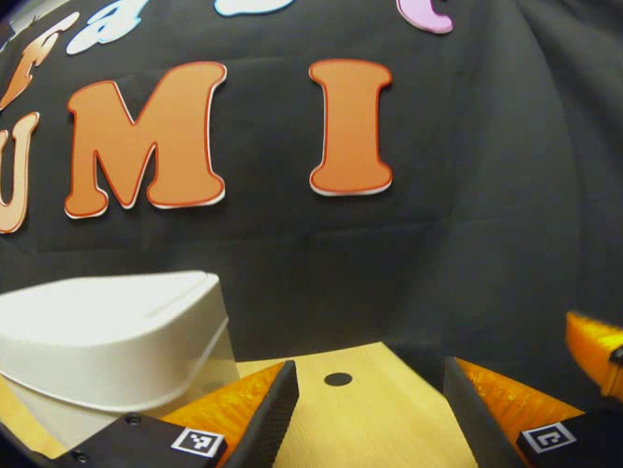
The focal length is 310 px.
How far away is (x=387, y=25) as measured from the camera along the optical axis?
1.685 ft

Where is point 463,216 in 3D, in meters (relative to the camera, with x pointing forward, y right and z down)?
(0.584, 0.325, -0.044)

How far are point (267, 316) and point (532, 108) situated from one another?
0.775m

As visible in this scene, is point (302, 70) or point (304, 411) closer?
point (304, 411)

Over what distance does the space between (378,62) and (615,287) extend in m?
0.879

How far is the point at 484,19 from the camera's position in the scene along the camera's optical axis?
46.1 centimetres

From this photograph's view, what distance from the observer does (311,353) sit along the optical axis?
0.650 metres

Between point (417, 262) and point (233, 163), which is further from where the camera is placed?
point (417, 262)

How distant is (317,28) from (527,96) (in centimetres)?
48.8

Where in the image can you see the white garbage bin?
(104, 351)

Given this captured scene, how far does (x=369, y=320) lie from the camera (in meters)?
0.647

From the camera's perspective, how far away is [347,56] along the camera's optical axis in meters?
0.514

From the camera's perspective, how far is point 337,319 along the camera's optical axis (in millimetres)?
636

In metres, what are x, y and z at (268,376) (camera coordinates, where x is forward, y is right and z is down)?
(0.132, -0.024, 0.079)

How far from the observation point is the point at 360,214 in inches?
23.14

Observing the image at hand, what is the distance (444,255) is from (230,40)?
69.0 cm

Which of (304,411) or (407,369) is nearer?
(304,411)

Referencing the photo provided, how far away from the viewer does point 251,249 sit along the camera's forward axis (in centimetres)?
57.0
